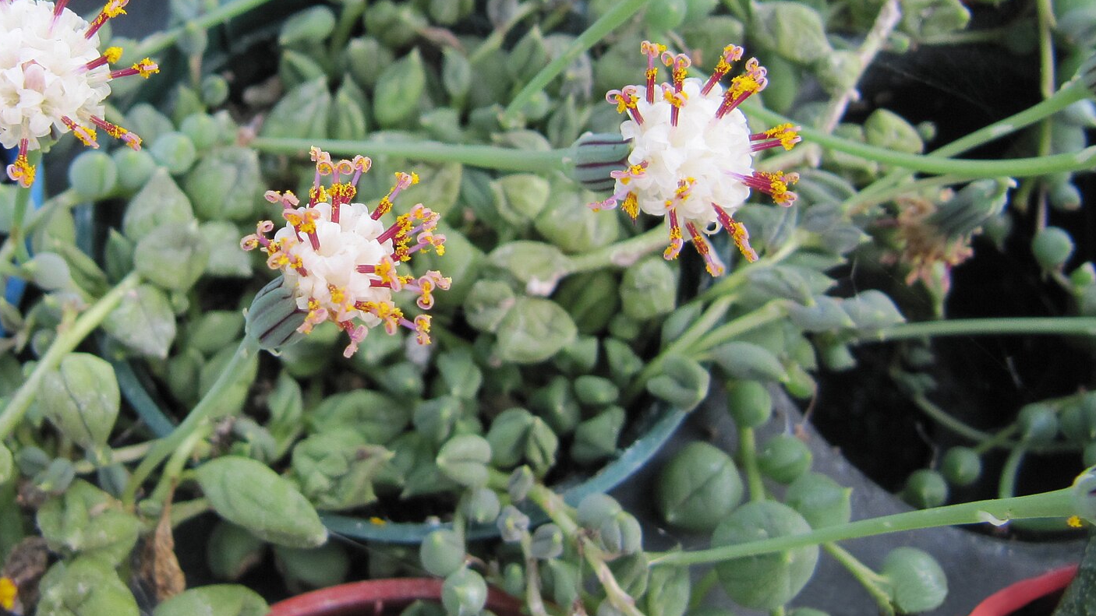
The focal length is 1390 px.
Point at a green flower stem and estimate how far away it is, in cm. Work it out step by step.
Pixel: (883, 527)
Endpoints: (650, 559), (1068, 498)
Apparent size = √((1068 − 650)² + (559 − 498)²) = 422 px
Real size ≈ 2.3 cm
Distance = focal length × real size / apparent size = 1390 × 2.3 / 422 = 7.6 cm
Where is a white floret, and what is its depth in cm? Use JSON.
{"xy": [27, 69], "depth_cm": 7.8}
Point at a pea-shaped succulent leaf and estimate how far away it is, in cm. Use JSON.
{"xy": [765, 567], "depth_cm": 9.1}
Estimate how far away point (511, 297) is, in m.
0.096
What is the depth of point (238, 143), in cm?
10.3
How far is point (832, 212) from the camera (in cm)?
9.8
